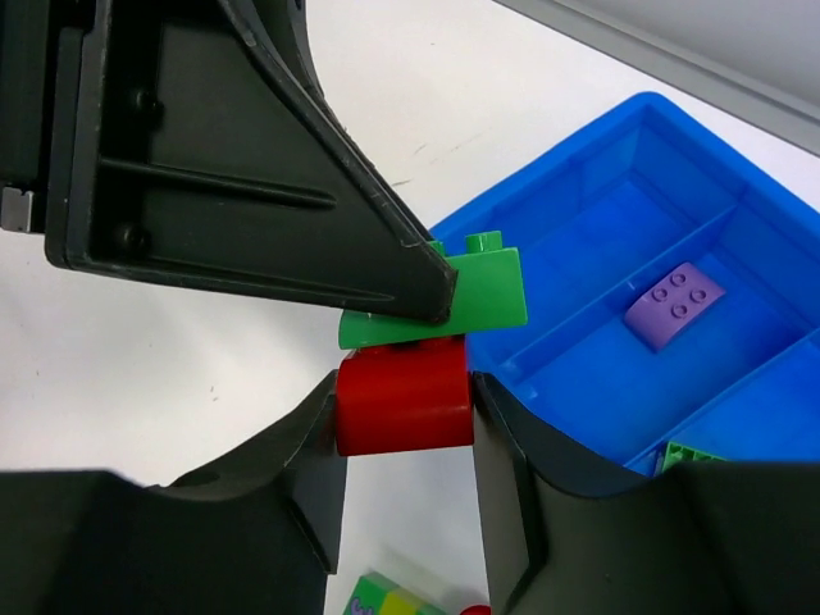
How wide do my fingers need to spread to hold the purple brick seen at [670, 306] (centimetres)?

The purple brick seen at [670, 306]: about 3.2 centimetres.

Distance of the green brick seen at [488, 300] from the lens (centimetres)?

Depth: 12.3 centimetres.

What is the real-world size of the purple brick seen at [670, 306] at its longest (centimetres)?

Maybe 5.8 centimetres.

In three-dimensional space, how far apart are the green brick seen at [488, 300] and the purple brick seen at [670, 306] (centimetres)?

approx 24.8 centimetres

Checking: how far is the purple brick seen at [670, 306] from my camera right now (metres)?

It's 0.324 metres away.

